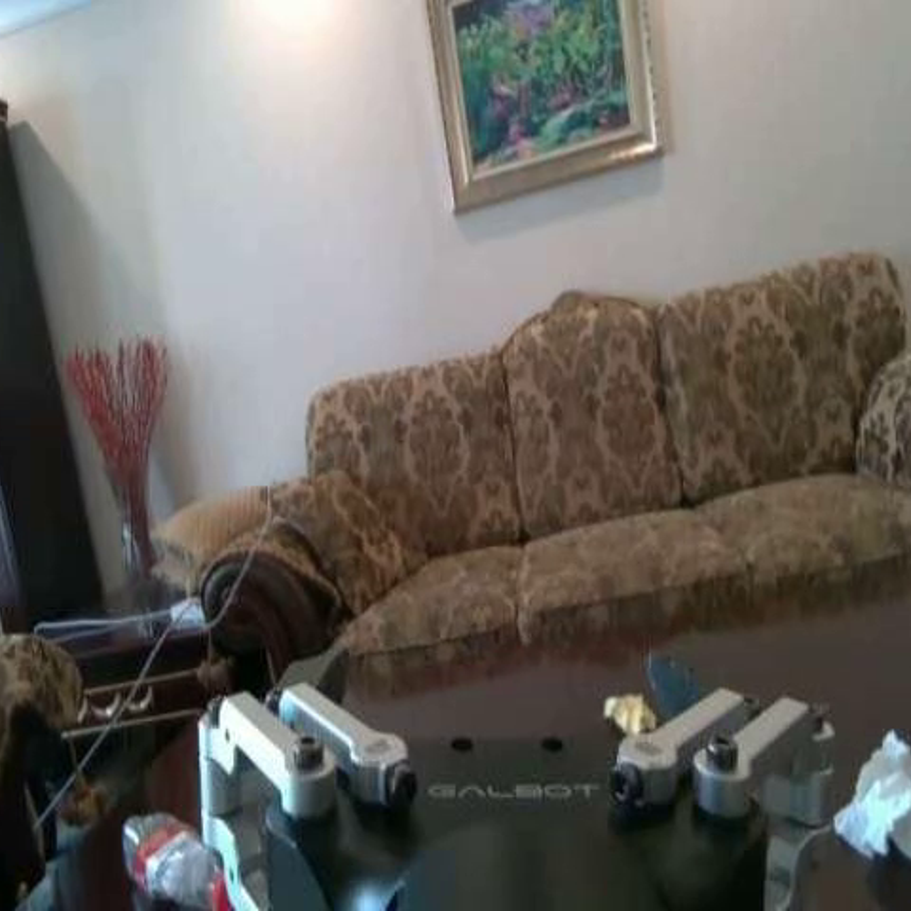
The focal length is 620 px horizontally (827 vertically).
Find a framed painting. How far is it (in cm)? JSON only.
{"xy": [545, 80], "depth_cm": 231.3}
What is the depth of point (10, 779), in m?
1.209
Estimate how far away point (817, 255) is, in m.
2.241
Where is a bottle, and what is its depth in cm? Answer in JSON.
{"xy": [171, 864], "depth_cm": 70.2}
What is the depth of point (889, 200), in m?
2.187
